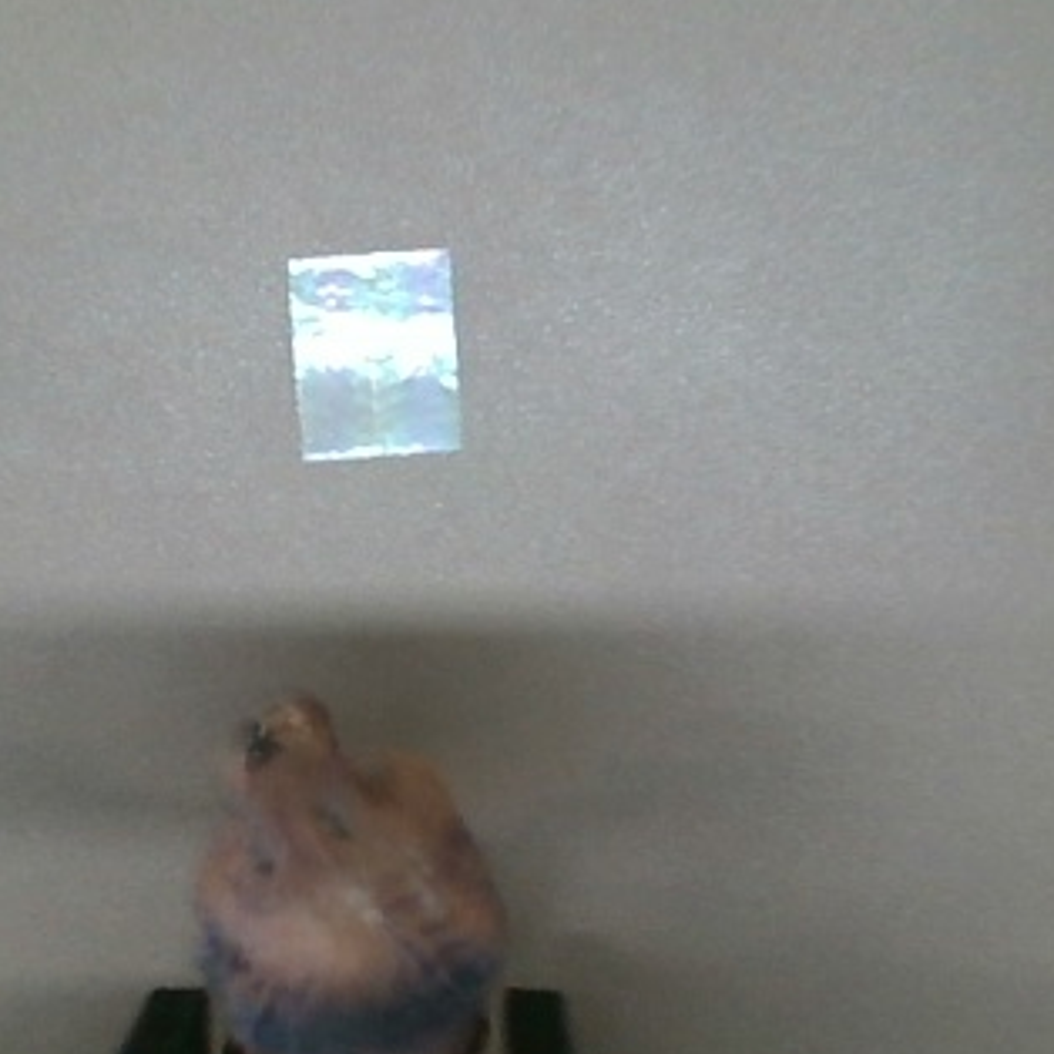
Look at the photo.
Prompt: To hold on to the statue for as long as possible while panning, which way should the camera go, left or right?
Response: left

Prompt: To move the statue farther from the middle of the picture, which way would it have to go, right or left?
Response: left

